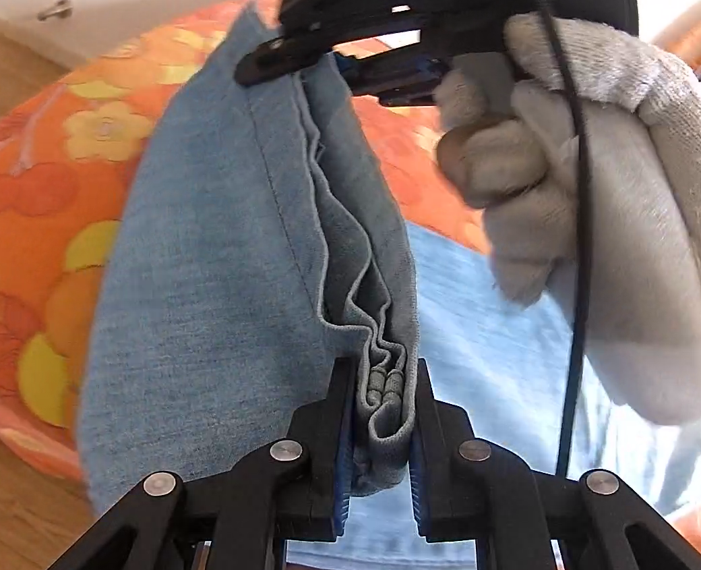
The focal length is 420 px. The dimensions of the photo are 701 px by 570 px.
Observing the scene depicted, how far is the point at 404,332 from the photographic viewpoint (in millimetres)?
115

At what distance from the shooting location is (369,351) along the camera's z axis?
111mm

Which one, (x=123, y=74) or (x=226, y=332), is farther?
(x=123, y=74)

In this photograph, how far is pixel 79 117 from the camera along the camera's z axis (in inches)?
8.37

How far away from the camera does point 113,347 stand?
13.9cm

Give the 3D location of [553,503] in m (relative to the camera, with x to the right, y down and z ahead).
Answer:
(0.035, 0.040, 0.060)

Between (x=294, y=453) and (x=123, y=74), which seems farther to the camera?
(x=123, y=74)

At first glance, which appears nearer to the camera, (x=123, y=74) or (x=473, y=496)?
(x=473, y=496)

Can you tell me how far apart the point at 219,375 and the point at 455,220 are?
0.840 feet

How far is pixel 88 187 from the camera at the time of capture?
19.2 centimetres

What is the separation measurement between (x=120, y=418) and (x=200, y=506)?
8.1 centimetres

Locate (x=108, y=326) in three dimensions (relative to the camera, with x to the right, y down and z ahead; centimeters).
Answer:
(-9.5, 1.7, 14.4)

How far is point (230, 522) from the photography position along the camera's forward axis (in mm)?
58

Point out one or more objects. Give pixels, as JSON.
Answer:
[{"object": "orange flowered cover", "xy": [17, 192]}, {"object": "black cable", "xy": [582, 233]}]

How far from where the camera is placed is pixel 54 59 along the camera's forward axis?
0.643 meters

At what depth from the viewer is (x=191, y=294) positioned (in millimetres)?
149
